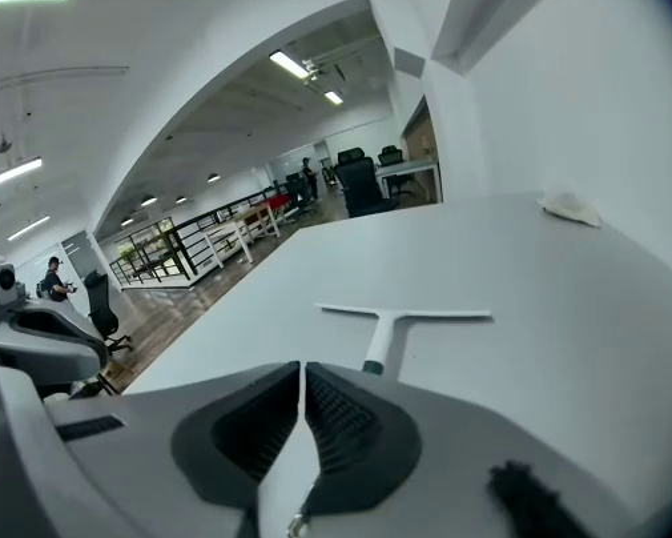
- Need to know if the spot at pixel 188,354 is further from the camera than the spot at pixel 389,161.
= nope
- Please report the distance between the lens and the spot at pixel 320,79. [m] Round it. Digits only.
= 3.1
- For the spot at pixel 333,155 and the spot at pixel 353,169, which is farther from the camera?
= spot at pixel 333,155
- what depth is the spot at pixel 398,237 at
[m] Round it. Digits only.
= 0.5
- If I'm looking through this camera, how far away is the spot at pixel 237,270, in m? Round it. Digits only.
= 2.8
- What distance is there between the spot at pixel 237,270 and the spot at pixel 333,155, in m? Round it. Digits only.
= 4.0
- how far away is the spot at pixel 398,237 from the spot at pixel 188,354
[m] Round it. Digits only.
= 0.6
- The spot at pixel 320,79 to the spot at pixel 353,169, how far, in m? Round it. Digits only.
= 2.7
